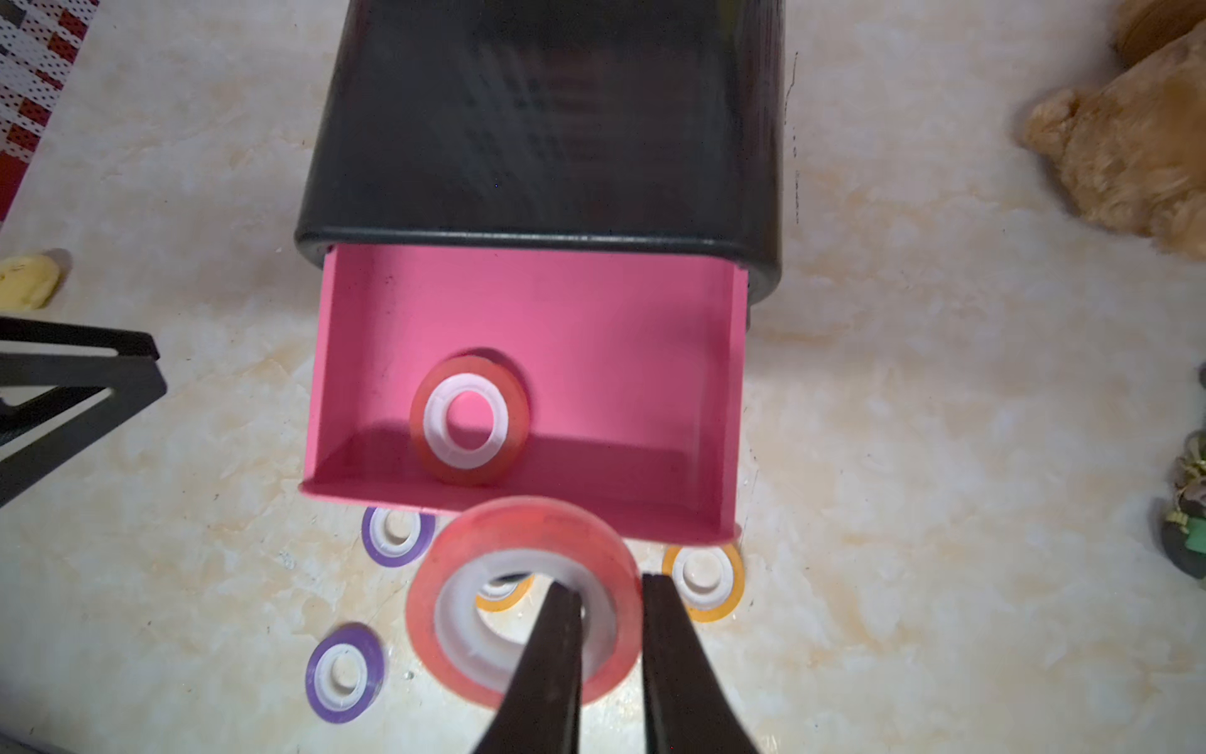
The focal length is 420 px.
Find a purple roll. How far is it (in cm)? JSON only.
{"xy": [341, 697], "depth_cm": 30.3}
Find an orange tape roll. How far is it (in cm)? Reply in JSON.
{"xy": [462, 467], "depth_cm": 19.3}
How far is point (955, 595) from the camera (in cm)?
27.2
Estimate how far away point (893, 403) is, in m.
0.298
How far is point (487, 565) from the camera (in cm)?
8.8
